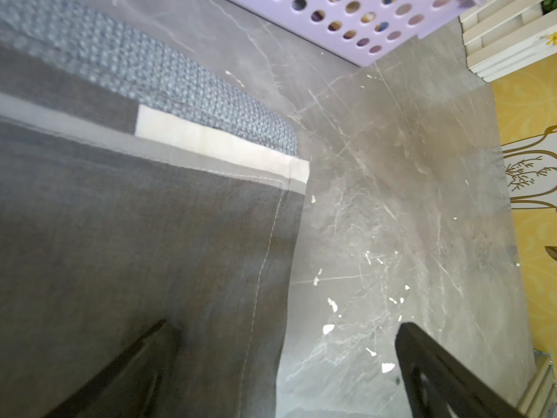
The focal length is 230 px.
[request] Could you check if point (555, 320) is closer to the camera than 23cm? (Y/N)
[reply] N
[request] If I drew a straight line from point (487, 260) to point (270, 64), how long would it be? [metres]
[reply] 0.369
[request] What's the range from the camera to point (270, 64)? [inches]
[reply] 5.8
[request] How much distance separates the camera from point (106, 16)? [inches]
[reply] 3.5
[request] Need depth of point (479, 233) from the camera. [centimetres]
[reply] 30.8
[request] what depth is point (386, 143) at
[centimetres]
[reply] 21.2
